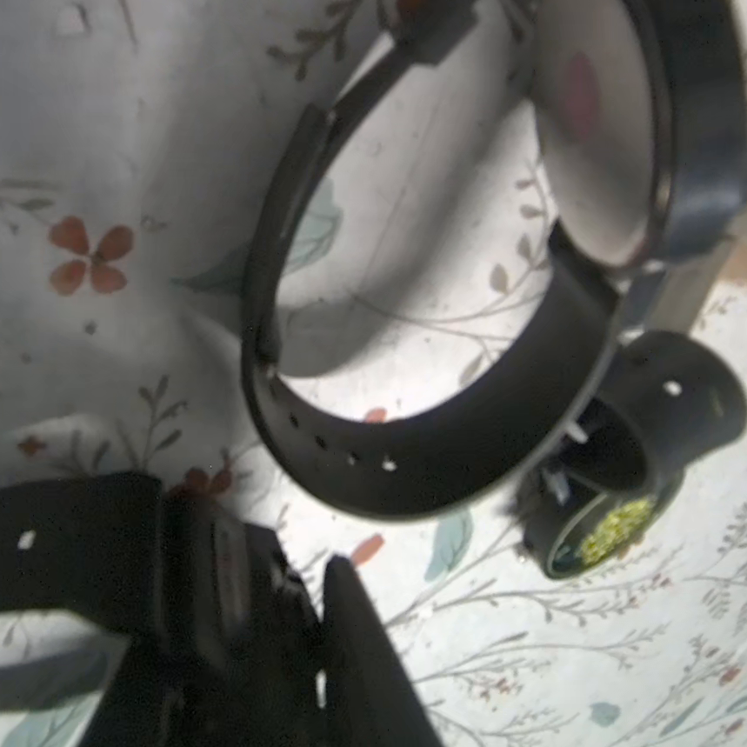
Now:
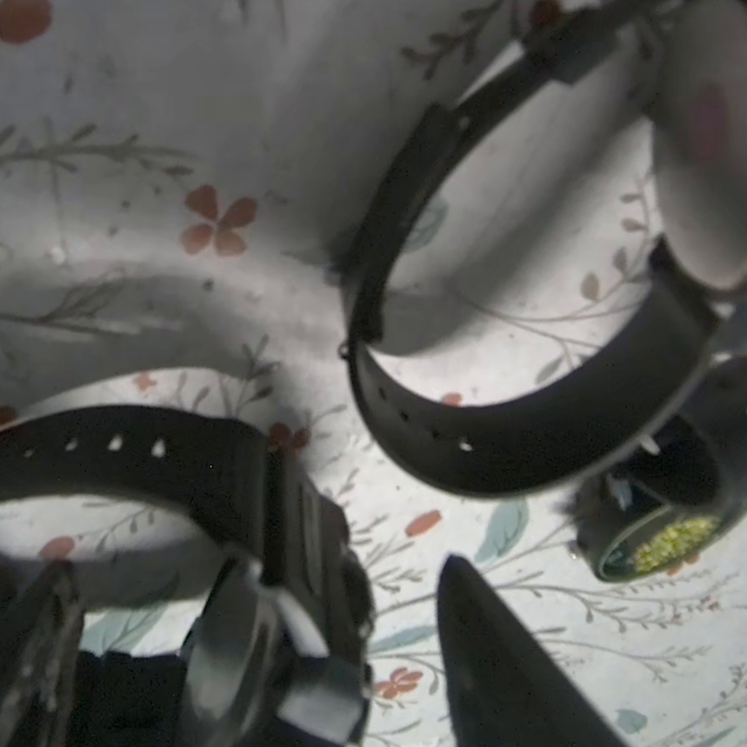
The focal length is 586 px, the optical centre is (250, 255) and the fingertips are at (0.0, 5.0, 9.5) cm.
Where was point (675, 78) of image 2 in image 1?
[547, 55]
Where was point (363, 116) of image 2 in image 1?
[236, 124]
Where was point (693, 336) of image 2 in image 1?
[597, 317]
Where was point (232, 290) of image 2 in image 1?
[119, 329]
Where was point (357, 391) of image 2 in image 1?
[261, 427]
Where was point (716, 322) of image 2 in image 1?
[616, 299]
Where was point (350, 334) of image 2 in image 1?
[244, 365]
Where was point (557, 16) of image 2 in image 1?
[422, 0]
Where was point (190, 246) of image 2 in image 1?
[63, 287]
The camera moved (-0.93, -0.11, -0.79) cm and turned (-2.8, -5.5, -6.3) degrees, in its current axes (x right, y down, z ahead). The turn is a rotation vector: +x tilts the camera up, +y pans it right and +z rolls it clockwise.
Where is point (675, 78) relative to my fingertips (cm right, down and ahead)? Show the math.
In image 1: (547, 55)
Lens distortion: small
Corrected for the turn = (547, 55) rotated by (2.8, 5.5, 6.3) degrees = (652, 50)
Shift in y = 50 − 78 = -28 px
Pixels from centre = 50 − 255 = -205 px
Depth = (focal length × move down − pixels from centre × move ahead) ÷ shift = (586 × (-0.11) − (-205) × (-0.79)) ÷ (-28) = (-64.46 − 161.95) ÷ (-28) = -226.41 ÷ (-28) = 8.1 cm
Right of the camera = (x − centre x) × depth ÷ focal length = (675 − 250) × 8.1 ÷ 586 = 5.9 cm
Down from the camera = (y − centre y) × depth ÷ focal length = (78 − 255) × 8.1 ÷ 586 = -2.4 cm
From the fingertips = (right, down, depth) − fingertips = (5.9, -2.4, 8.1) − (0.0, 5.0, 9.5) = (5.9, -7.4, -1.4) cm
Would the fingertips close on that exact spot? no
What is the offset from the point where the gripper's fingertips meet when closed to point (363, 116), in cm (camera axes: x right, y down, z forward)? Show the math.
In image 1: (236, 124)
Lens distortion: small
Corrected for the turn = (236, 124) rotated by (2.8, 5.5, 6.3) degrees = (309, 95)
Shift in x = 309 − 363 = -54 px
Pixels from centre = 309 − 250 = 59 px
Depth = (focal length × move right − pixels from centre × move ahead) ÷ shift = (586 × (-0.93) − 59 × (-0.79)) ÷ (-54) = (-544.98 − (-46.61)) ÷ (-54) = -498.37 ÷ (-54) = 9.2 cm
Right of the camera = (x − centre x) × depth ÷ focal length = (363 − 250) × 9.2 ÷ 586 = 1.8 cm
Down from the camera = (y − centre y) × depth ÷ focal length = (116 − 255) × 9.2 ÷ 586 = -2.2 cm
From the fingertips = (right, down, depth) − fingertips = (1.8, -2.2, 9.2) − (0.0, 5.0, 9.5) = (1.8, -7.2, -0.3) cm
Would the fingertips close on that exact spot? no
